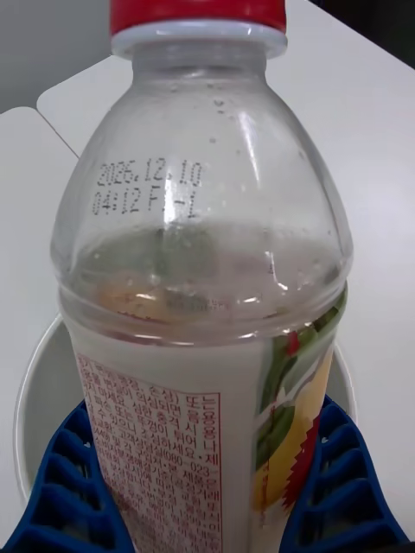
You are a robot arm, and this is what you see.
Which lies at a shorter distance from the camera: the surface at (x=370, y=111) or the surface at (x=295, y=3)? The surface at (x=370, y=111) is closer.
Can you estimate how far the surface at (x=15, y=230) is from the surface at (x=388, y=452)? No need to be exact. Somewhere around 58 cm.
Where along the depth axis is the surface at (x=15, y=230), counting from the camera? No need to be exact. I'd estimate 50 cm.
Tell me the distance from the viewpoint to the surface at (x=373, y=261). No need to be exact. 48 cm or so.
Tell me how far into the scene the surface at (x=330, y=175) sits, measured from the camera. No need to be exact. The depth is 53 cm.
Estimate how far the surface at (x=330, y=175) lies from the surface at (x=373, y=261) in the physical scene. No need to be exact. Estimated: 15 cm.
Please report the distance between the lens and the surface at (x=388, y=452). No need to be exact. 40 cm, roughly.
